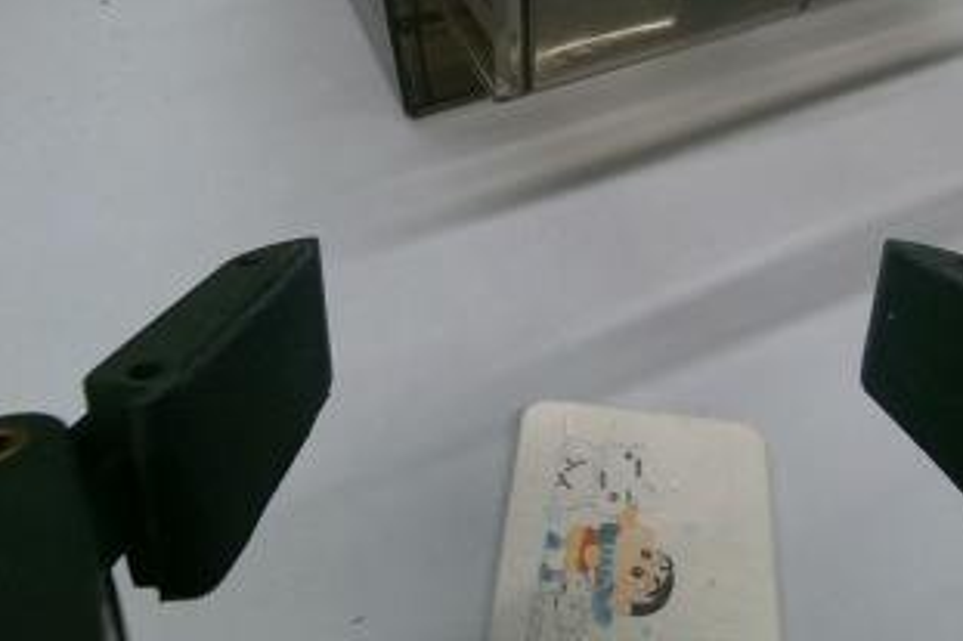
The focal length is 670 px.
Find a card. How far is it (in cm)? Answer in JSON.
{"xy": [636, 540], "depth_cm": 15.0}
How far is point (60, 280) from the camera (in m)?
0.193
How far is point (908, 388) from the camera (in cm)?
9.3
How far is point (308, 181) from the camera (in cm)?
21.8
